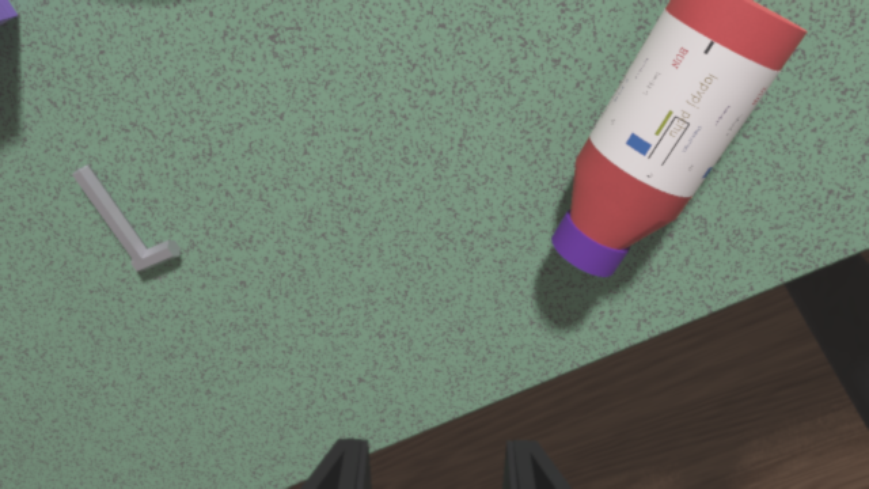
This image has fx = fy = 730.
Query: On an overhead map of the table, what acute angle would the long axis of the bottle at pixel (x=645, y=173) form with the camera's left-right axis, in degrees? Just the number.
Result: 66
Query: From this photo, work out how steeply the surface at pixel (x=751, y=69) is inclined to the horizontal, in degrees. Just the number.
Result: 20
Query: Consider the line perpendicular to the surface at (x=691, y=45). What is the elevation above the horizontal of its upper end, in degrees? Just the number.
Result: 54
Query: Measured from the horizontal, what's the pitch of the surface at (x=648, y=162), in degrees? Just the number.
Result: 12
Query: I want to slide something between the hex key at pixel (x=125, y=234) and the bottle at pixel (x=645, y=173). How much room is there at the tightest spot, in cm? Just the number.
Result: 18
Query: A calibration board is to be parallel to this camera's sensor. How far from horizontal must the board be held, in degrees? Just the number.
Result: 28
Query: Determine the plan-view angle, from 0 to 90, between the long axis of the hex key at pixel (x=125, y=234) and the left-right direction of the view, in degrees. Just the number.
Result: 64
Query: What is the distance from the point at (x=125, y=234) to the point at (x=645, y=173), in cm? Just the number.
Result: 24
